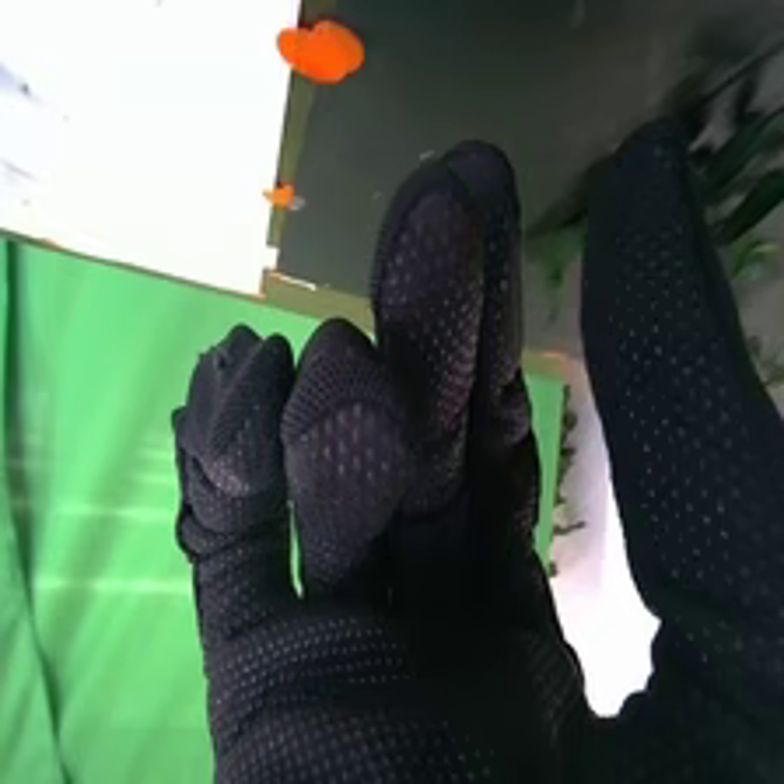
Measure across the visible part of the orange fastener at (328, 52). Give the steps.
Physical size ≈ 2.1 cm
Endpoints: (281, 52), (362, 52)
Size in the image = 362 - 281 = 81 px
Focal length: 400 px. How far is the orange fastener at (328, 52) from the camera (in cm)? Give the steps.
Distance = focal length × physical size / size in the image = 400 × 2.1 / 81 = 10.4 cm
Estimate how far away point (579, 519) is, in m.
2.091
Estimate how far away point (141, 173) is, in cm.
17.9
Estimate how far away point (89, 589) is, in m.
1.001
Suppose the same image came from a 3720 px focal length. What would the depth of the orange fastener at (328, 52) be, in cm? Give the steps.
Distance = focal length × physical size / size in the image = 3720 × 2.1 / 81 = 96.4 cm
